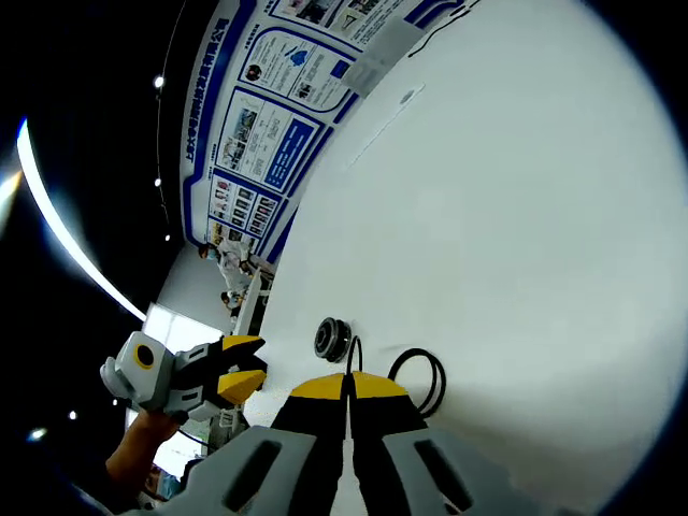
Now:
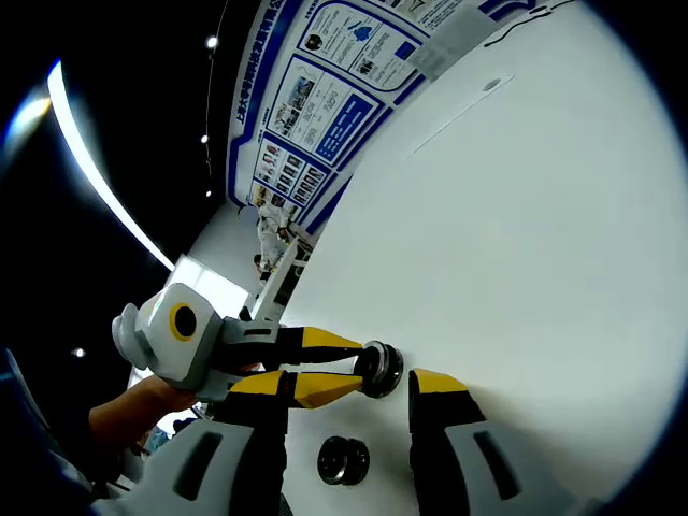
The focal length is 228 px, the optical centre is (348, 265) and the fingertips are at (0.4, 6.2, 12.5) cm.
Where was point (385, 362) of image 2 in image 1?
[335, 331]
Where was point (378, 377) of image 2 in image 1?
[332, 343]
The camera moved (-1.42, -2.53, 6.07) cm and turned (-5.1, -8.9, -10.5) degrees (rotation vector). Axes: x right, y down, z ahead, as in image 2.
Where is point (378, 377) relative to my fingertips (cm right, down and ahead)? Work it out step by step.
In image 1: (332, 343)
Lens distortion: too large to triangulate
Depth by eye ≈ 14.1 cm
Right of the camera ≈ 2.1 cm
Down from the camera ≈ 7.6 cm
From the fingertips = (right, down, depth) − fingertips = (2.1, 7.6, 14.1) − (0.4, 6.2, 12.5) = (1.7, 1.4, 1.6) cm
Between the fingers? no
